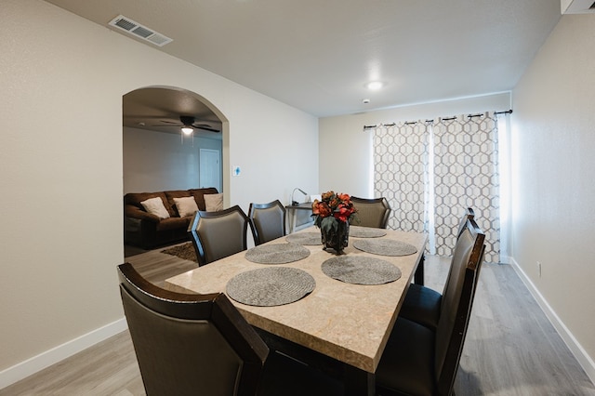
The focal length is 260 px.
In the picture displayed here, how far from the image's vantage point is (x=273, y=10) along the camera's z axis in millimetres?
1840

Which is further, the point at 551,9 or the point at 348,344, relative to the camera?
the point at 551,9

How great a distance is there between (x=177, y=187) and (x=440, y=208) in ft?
19.3

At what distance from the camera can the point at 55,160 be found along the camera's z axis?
5.96ft

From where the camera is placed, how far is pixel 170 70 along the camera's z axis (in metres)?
2.49

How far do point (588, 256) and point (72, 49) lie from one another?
374cm

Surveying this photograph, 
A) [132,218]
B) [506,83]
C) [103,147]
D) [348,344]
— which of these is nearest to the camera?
[348,344]

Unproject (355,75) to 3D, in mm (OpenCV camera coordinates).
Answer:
(659, -1387, 2986)

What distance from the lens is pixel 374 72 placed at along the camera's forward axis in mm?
2916

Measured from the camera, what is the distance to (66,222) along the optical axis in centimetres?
188

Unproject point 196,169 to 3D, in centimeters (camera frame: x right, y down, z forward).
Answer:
(-276, -78, 720)

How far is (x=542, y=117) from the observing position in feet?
7.96

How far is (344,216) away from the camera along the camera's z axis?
1.56m

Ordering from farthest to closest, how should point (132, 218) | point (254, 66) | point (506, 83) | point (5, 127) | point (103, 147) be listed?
point (132, 218)
point (506, 83)
point (254, 66)
point (103, 147)
point (5, 127)

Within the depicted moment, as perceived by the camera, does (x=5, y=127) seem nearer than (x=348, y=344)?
No

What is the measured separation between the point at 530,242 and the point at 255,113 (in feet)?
11.6

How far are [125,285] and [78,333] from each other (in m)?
1.91

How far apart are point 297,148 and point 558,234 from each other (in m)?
3.38

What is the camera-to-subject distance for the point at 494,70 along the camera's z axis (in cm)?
284

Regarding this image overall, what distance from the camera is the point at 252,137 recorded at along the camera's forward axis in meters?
3.47

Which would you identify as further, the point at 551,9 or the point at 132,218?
the point at 132,218

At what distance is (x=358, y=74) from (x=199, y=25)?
67.8 inches

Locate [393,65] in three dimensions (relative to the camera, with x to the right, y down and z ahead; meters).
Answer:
(1.00, -1.37, 2.72)
